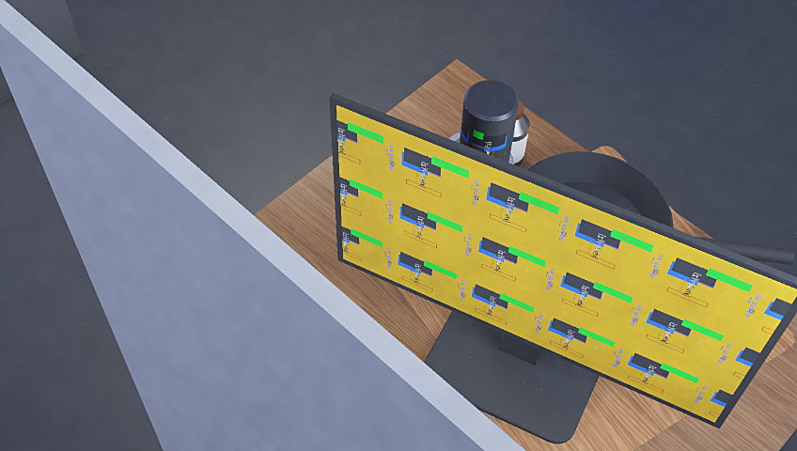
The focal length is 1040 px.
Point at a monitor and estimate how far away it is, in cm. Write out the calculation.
Location: (548, 280)
Edge pixels: (337, 226), (745, 388)
Size in the image = √((745 − 337)² + (388 − 226)²) = 439 px
True size ≈ 53.8 cm
Distance = focal length × true size / size in the image = 1040 × 53.8 / 439 = 127.5 cm
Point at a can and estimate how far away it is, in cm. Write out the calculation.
Location: (490, 118)
Edge pixels: (463, 114), (515, 123)
Size in the image = √((515 − 463)² + (123 − 114)²) = 53 px
True size ≈ 6.4 cm
Distance = focal length × true size / size in the image = 1040 × 6.4 / 53 = 125.6 cm
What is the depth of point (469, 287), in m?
1.319
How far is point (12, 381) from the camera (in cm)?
207.1
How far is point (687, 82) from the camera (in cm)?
256.6
